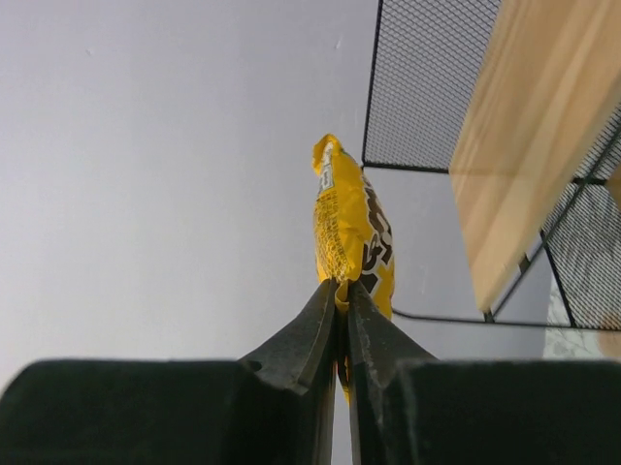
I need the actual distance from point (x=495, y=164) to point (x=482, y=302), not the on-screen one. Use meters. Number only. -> 0.095
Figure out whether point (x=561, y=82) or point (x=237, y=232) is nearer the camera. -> point (x=561, y=82)
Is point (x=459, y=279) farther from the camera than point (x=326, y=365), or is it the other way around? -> point (x=459, y=279)
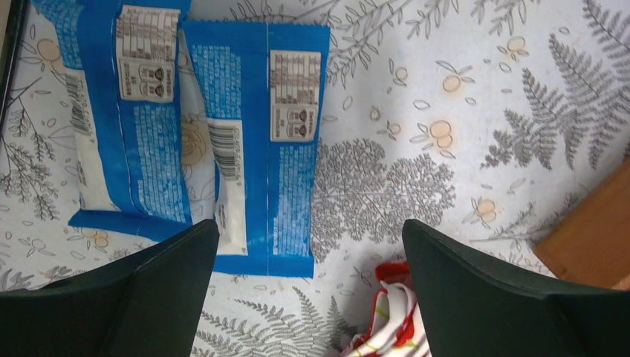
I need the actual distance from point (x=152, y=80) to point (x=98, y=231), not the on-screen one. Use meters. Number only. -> 0.118
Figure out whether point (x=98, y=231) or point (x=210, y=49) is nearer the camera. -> point (x=210, y=49)
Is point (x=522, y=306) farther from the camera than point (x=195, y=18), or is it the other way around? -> point (x=195, y=18)
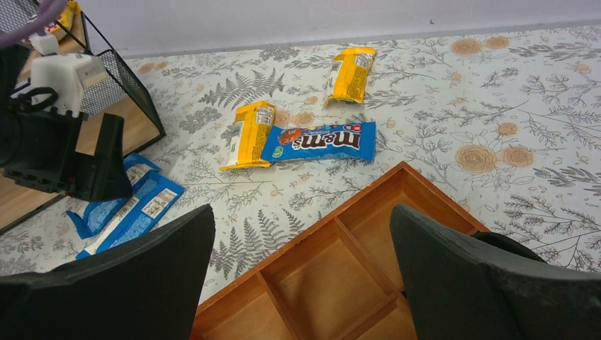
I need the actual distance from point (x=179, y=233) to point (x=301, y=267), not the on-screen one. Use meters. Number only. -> 0.214
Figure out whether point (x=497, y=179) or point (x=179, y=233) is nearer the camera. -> point (x=179, y=233)
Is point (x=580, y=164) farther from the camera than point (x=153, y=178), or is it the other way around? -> point (x=153, y=178)
